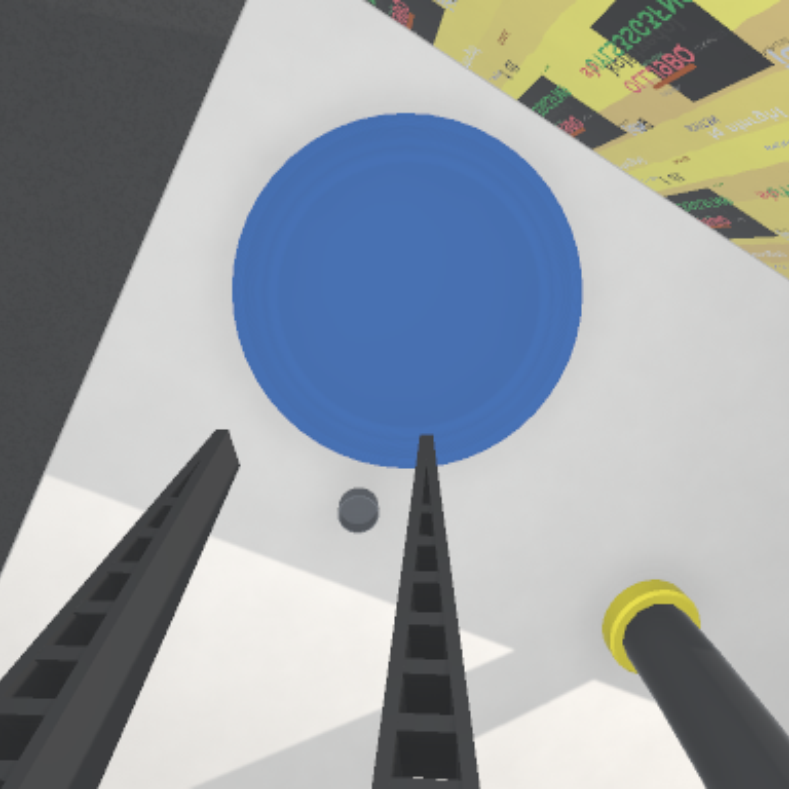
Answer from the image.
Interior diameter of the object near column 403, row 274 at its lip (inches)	10
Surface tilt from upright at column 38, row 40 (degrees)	90
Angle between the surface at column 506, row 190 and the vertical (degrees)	65
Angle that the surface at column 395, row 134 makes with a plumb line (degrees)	60
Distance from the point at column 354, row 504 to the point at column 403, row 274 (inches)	7
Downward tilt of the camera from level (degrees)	76
